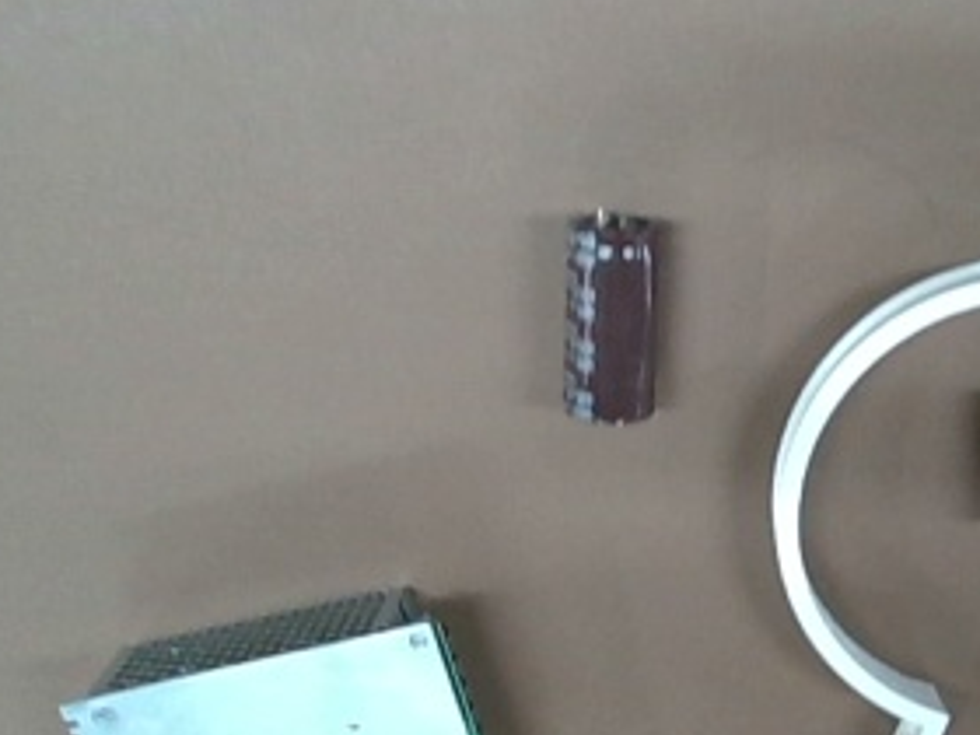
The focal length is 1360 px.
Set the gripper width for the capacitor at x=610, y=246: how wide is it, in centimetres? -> About 2.7cm, judging by the image.
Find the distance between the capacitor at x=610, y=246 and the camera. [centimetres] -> 41.0cm or so.
